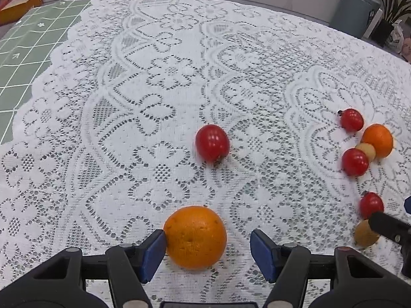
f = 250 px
More than 0.02 meters wide: is that true of the red tomato at pixel (212, 143)? Write 1 for yes and 0 for no. -> 1
